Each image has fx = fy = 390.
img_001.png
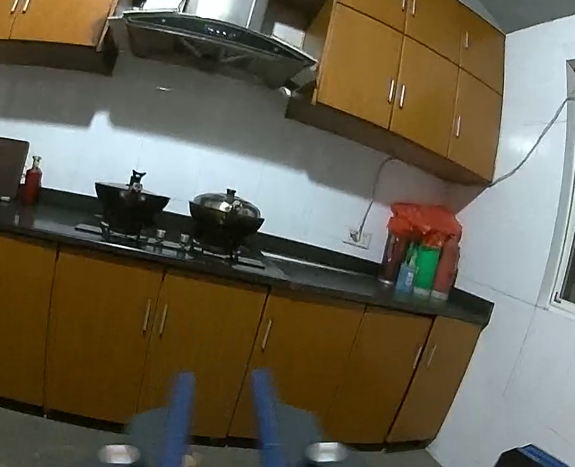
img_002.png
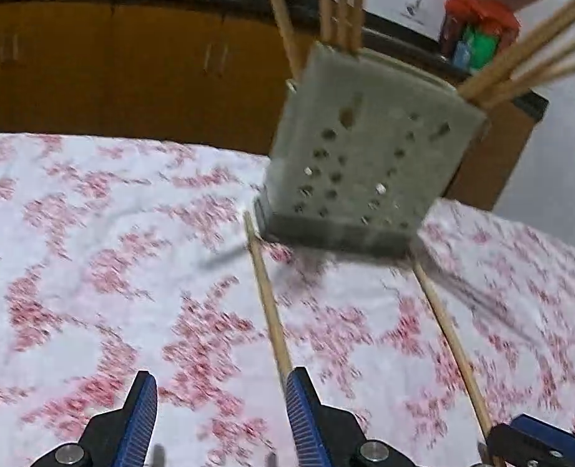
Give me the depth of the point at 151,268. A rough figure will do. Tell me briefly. Around 0.2 m.
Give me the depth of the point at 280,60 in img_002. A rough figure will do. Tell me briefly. I'd estimate 1.3 m.
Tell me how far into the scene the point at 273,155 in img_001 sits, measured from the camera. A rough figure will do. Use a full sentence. The camera is 1.9 m from the point at 273,155 in img_001.
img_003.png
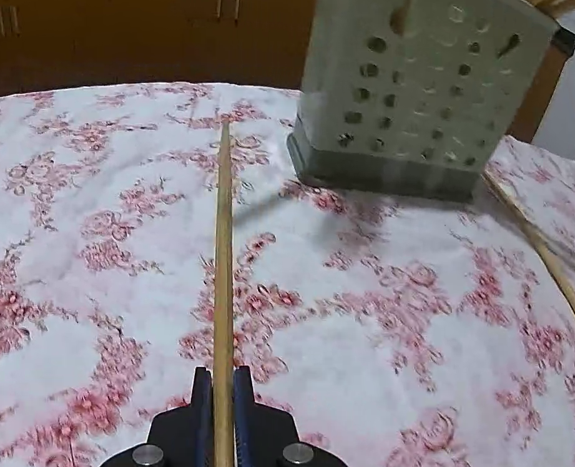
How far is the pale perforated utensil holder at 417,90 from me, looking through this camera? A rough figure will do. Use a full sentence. The pale perforated utensil holder at 417,90 sits about 0.2 m away.
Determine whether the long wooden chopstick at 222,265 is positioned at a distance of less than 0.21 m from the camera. Yes.
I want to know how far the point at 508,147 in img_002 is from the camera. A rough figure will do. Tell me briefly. About 1.7 m from the camera.
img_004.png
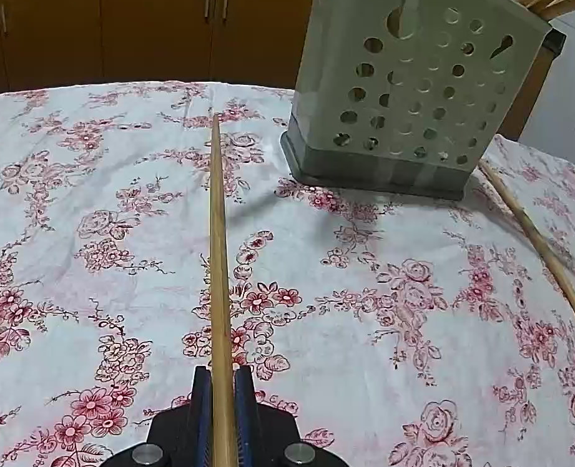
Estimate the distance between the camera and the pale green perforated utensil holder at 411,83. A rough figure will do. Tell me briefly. About 0.2 m.
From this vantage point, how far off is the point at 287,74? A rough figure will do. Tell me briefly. Roughly 1.4 m from the viewpoint.
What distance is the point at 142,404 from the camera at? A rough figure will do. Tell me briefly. I'd say 0.1 m.
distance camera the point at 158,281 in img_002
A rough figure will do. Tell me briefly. Looks like 0.2 m.
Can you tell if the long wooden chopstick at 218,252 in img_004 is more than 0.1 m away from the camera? Yes.
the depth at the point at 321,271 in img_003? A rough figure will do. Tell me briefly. 0.2 m, roughly.
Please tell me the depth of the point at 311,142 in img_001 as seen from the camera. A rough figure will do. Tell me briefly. 2.0 m, roughly.
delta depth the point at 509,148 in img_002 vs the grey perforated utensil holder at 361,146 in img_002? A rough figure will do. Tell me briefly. About 1.5 m.
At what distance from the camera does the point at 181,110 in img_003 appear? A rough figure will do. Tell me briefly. I'd say 0.3 m.
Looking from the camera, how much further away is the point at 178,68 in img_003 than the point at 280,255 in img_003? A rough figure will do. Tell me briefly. Around 1.1 m deeper.
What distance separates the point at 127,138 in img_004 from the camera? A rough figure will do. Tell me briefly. 0.2 m or so.
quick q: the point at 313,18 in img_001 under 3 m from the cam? Yes.
